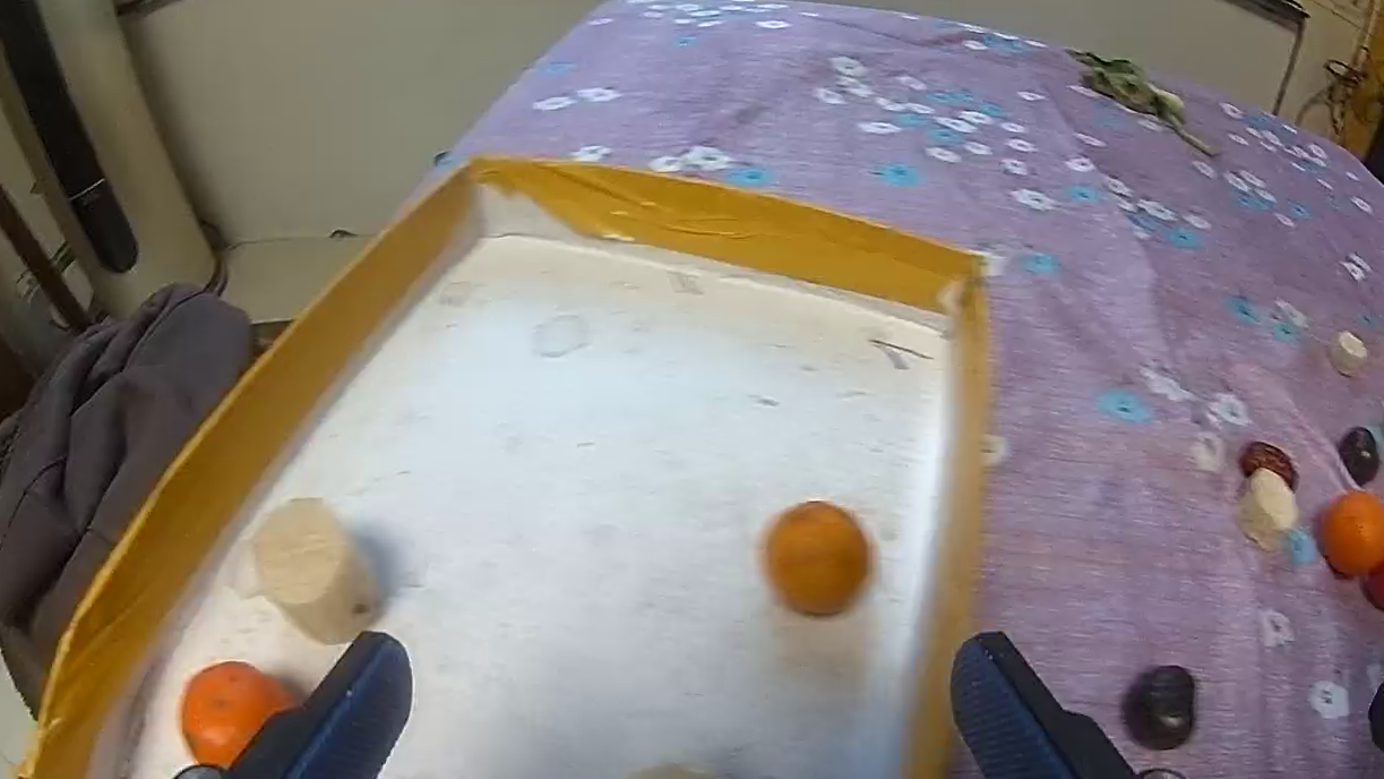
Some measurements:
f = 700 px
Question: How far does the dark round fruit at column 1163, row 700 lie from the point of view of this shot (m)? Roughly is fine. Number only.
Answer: 0.16

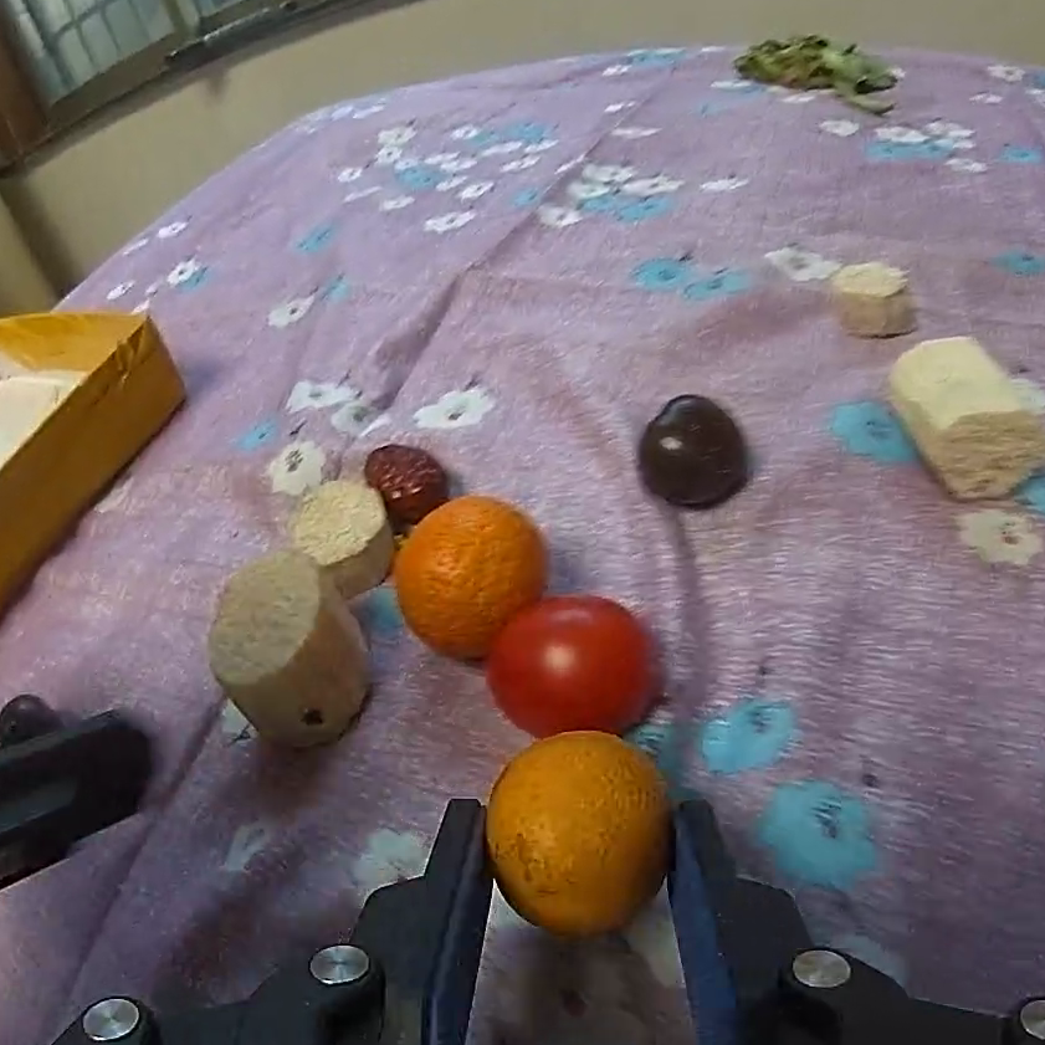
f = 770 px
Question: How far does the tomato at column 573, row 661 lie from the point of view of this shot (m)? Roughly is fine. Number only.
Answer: 0.14

